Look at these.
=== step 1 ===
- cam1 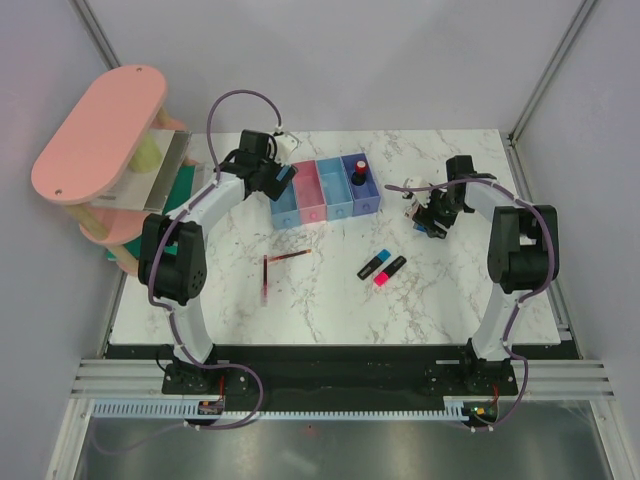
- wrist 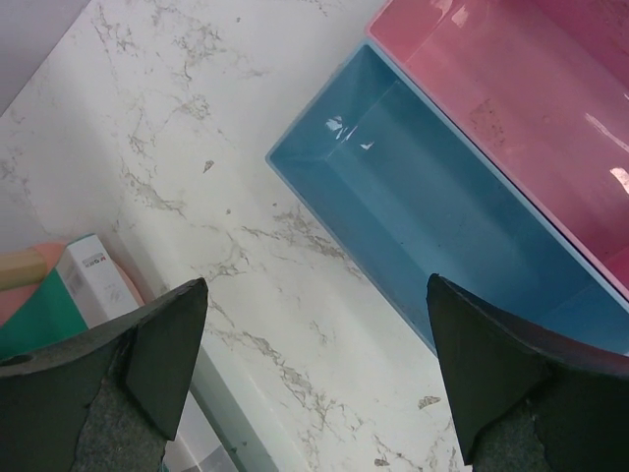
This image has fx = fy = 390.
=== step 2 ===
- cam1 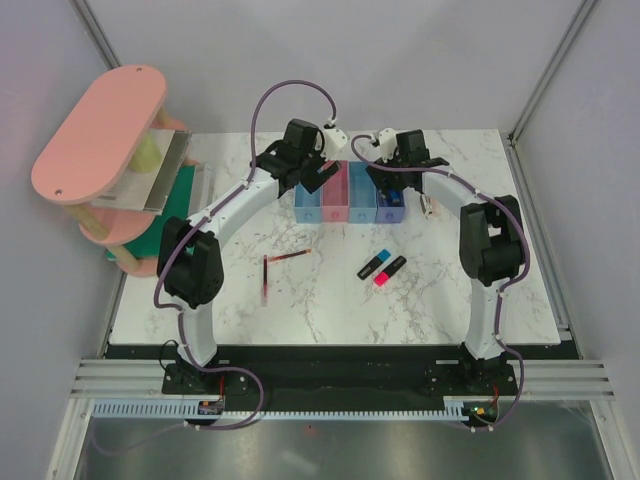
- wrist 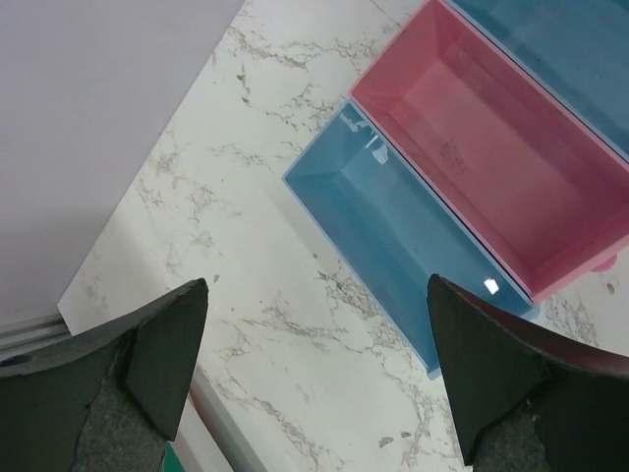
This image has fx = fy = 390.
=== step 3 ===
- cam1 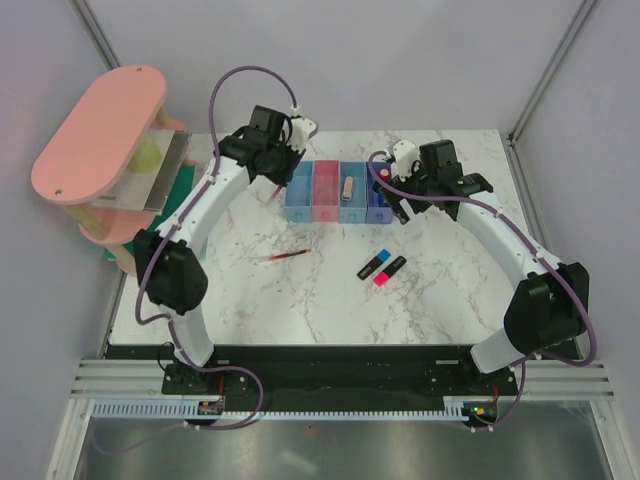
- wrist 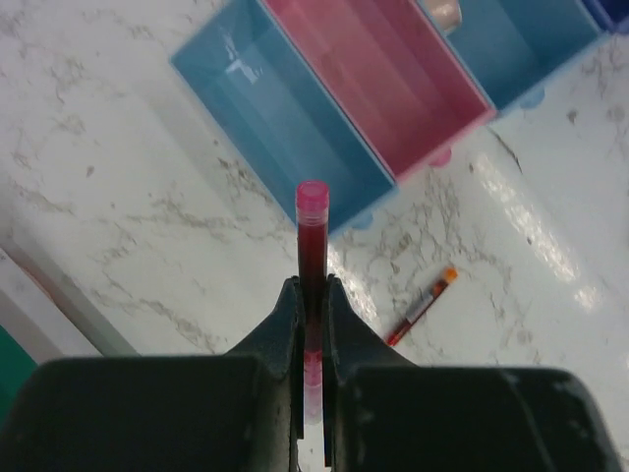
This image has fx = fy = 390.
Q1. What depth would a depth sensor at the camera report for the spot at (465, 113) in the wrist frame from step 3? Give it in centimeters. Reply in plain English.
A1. It's about 28.3 centimetres away.

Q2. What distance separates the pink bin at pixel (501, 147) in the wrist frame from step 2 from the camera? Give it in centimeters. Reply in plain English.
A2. Maybe 26.6 centimetres.

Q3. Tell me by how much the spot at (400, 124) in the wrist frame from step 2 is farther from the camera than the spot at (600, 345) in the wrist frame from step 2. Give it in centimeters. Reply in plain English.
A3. 5.0 centimetres behind.

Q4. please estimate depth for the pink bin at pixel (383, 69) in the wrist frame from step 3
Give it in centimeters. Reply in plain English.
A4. About 30.8 centimetres.

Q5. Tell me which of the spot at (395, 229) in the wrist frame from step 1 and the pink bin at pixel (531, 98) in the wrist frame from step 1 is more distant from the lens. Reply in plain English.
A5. The spot at (395, 229) in the wrist frame from step 1 is further away.

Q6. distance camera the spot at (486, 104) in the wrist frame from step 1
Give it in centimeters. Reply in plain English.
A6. Roughly 21.5 centimetres.

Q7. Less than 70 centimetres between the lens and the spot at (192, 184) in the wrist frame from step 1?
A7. Yes

